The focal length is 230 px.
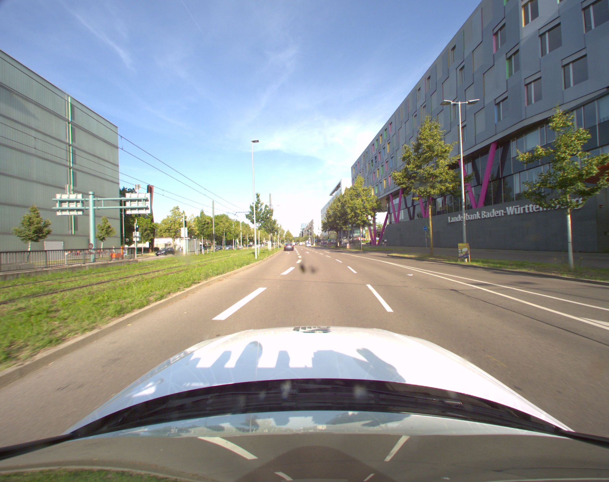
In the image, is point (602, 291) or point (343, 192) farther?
point (343, 192)

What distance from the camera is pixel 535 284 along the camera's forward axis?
7.13 m

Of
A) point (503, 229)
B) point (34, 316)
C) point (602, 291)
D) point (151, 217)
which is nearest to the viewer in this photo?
point (34, 316)

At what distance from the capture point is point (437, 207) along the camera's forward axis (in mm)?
37407

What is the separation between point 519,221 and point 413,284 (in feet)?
75.8

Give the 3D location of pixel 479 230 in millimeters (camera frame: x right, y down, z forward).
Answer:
(20426, -1037, 27287)

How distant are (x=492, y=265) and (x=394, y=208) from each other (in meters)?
40.3

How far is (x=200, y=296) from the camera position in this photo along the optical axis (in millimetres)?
6280

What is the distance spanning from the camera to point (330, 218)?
59.9m

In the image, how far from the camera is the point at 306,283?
8063 mm

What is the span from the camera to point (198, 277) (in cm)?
837

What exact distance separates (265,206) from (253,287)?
17.9 m

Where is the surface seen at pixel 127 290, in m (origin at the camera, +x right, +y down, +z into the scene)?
(-5.54, 1.53, 6.96)

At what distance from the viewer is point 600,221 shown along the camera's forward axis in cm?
1677

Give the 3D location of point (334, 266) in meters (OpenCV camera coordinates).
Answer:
(1.52, 1.54, 13.54)

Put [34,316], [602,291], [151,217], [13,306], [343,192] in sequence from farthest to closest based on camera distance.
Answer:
1. [151,217]
2. [343,192]
3. [602,291]
4. [13,306]
5. [34,316]

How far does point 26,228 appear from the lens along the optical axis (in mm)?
26180

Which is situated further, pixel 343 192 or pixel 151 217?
pixel 151 217

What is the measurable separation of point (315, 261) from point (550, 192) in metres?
13.1

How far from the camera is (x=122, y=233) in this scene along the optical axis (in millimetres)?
50337

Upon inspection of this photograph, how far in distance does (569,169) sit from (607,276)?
4.73 metres

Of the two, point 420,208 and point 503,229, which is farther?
point 420,208

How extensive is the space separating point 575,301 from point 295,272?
8.75 metres
